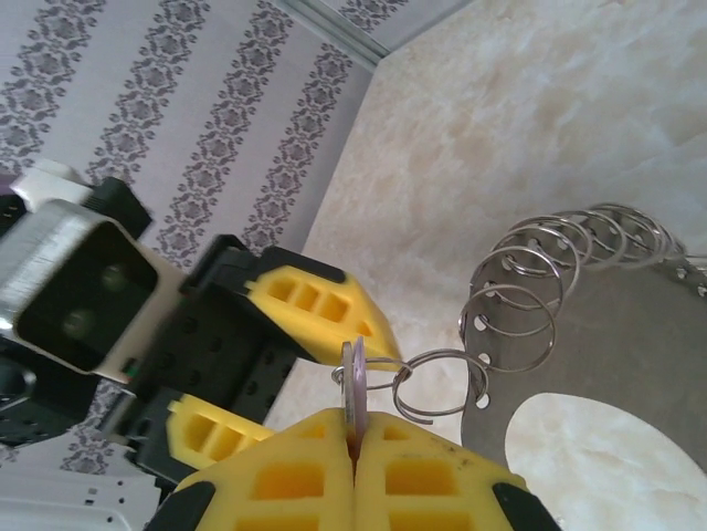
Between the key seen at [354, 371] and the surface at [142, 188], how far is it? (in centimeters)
75.3 centimeters.
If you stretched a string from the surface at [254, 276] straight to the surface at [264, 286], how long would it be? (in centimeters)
0.8 centimeters.
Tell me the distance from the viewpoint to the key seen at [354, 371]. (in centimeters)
8.2 centimeters.
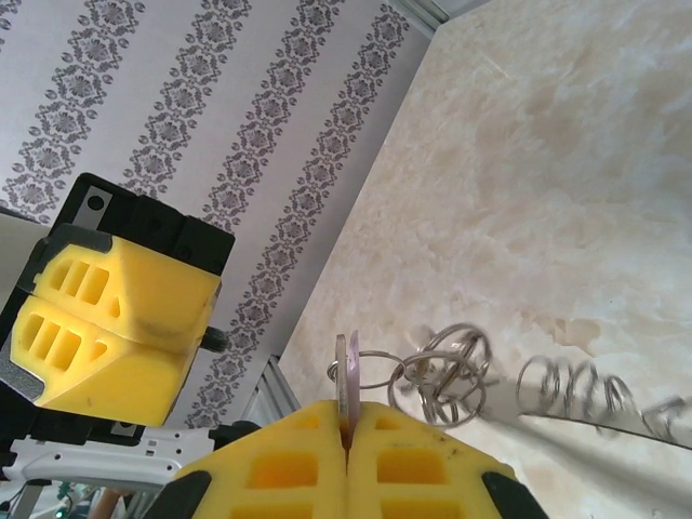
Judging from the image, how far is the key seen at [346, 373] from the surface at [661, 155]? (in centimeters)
37.3 centimeters.
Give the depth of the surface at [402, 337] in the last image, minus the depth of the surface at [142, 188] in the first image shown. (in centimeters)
-20.6 centimeters.
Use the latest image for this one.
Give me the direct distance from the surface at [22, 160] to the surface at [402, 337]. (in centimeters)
61.5 centimeters.
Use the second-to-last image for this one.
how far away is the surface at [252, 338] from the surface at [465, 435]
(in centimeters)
18.7 centimeters.
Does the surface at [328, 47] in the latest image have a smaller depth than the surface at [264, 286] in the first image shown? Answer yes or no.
No.
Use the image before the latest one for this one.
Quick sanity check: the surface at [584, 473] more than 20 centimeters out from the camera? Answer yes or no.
Yes.
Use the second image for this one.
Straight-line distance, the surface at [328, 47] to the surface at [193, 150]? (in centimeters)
30.8 centimeters.
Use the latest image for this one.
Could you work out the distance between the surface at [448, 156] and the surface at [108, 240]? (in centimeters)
53.5 centimeters.
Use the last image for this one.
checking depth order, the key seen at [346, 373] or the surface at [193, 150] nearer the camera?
The key seen at [346, 373].
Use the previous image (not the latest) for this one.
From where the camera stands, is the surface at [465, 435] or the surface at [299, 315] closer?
The surface at [299, 315].
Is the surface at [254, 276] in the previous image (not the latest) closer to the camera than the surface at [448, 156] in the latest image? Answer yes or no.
Yes.
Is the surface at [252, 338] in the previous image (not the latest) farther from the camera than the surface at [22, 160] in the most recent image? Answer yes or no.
No.
